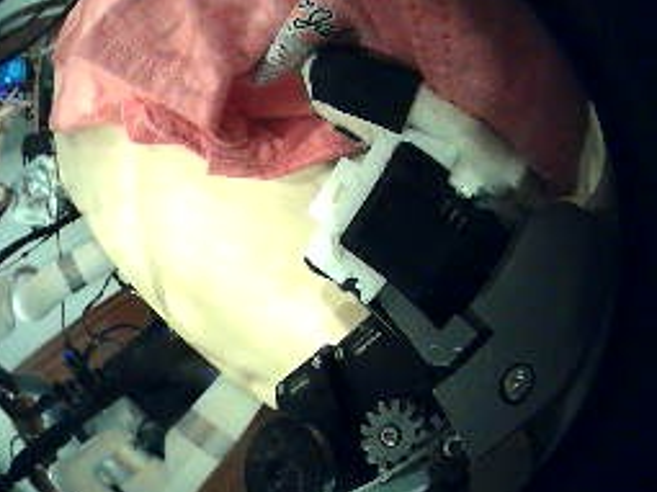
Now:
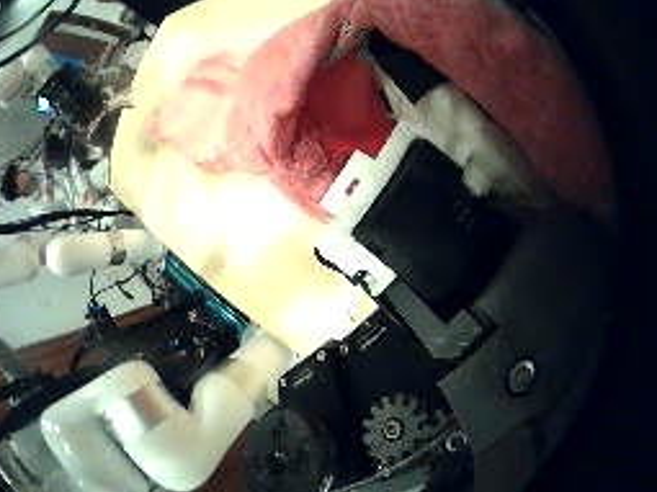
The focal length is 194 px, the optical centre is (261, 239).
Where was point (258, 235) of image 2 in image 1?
[190, 301]
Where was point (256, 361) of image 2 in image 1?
[219, 420]
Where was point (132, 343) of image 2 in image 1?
[110, 384]
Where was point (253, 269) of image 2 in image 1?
[199, 331]
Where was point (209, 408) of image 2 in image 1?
[175, 469]
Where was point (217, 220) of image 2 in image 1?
[142, 262]
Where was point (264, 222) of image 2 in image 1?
[190, 288]
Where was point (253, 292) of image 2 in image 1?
[208, 349]
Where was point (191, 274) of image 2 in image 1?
hidden
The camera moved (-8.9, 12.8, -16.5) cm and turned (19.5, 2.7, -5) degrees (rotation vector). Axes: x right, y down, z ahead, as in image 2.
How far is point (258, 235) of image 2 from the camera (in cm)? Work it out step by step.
Match in image 1: (190, 301)
Lens distortion: small
With the camera's turn undone = (190, 301) rotated by (-19.5, -2.7, 5) degrees = (155, 380)
Disparity in y = 380 - 235 = 145 px
Pixels from centre = 380 - 239 = 141 px
Depth = (focal length · move down - pixels from centre · move ahead) / disparity = (194 · 12.8 - 141 · (-16.5)) / 145 = (2483.2 - (-2326.5)) / 145 = 4809.7 / 145 = 33.2 cm
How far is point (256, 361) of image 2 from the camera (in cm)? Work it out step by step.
Match in image 1: (219, 420)
Lens distortion: too large to triangulate
Depth ≈ 27.9 cm
